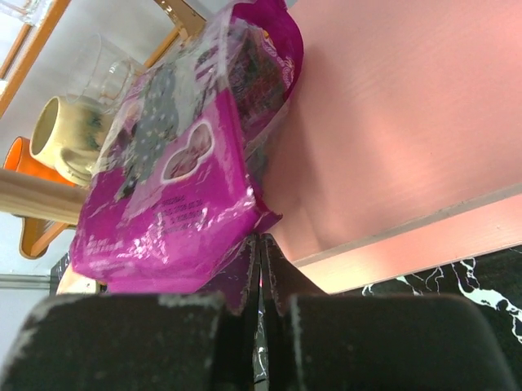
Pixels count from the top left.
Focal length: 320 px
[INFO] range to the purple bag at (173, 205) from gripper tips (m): 0.04
